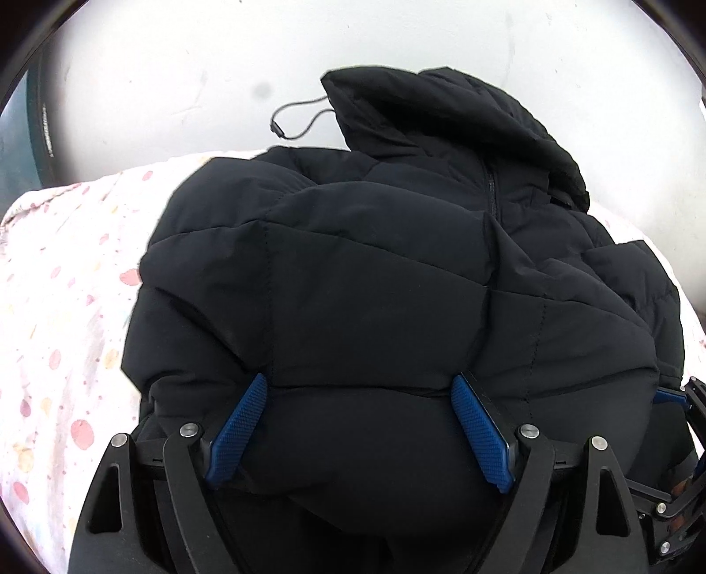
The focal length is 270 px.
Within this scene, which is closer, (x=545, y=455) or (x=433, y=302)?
(x=545, y=455)

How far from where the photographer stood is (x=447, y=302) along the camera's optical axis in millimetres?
110

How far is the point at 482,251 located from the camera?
0.112 m

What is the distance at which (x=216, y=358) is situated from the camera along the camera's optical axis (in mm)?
101

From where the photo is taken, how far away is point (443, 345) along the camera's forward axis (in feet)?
0.361

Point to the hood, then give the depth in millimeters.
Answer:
(463,115), 179 millimeters

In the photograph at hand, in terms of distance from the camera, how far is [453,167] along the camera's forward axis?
0.688ft

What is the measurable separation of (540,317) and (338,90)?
220 millimetres

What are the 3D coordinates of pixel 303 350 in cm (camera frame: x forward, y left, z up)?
(10.6, 2.2, -2.0)

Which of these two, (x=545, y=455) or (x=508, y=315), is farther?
(x=508, y=315)

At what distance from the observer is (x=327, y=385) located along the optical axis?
110mm

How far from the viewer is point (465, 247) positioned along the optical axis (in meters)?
0.112

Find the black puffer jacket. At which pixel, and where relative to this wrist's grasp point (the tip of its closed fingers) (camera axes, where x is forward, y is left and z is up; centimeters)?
[375, 274], offset (-2.3, -0.7, 4.5)

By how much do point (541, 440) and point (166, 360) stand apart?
0.469 feet

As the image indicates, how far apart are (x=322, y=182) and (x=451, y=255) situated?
0.385 ft

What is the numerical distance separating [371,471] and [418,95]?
0.253 metres

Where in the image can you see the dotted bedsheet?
(66, 287)

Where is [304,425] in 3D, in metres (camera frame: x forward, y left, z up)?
(0.096, 0.021, -0.048)

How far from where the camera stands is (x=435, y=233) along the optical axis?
0.372ft
